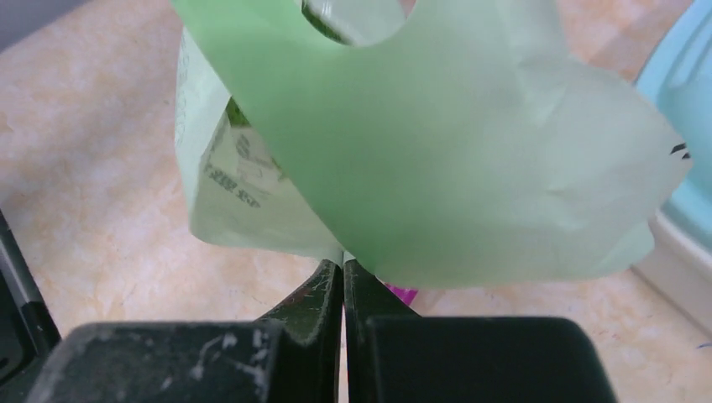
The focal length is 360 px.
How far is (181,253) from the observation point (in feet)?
1.011

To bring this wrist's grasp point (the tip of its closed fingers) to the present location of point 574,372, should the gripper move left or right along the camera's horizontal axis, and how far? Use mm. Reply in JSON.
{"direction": "right", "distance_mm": 23}

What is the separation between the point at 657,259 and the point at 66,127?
0.526 m

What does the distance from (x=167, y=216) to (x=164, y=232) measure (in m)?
0.016

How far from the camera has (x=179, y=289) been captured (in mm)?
297

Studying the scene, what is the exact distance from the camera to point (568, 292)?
26.9 cm

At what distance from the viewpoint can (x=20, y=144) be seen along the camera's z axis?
0.369 meters

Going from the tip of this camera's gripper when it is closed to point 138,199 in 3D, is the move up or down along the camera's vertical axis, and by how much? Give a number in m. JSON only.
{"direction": "up", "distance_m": 0.025}

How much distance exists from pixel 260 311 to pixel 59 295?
17.7 cm

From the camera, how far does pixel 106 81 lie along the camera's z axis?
0.392m

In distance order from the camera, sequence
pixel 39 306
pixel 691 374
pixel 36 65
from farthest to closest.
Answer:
pixel 36 65 → pixel 39 306 → pixel 691 374

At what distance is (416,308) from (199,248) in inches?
7.39

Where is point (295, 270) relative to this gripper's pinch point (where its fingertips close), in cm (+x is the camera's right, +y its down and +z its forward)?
(-4.5, 3.4, 14.5)

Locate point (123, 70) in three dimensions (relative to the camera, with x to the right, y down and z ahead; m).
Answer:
(-0.256, -0.146, 0.395)

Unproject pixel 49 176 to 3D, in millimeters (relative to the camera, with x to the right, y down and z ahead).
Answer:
(-300, -27, 351)

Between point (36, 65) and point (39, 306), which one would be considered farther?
point (36, 65)

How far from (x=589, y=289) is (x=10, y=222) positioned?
1.654 feet

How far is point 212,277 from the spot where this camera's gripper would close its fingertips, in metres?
0.192

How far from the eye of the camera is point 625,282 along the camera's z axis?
268 millimetres

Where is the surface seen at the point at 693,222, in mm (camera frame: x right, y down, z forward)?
(169, 10, 180)

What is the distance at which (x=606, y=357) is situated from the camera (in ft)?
0.824

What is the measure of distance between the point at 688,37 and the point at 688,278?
0.478 feet

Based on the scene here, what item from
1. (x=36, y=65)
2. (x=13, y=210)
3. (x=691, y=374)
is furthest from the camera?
(x=36, y=65)

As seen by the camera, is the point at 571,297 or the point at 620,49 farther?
the point at 620,49

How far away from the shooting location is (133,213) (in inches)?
12.89

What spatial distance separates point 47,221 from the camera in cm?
33.2

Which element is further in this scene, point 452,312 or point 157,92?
point 157,92
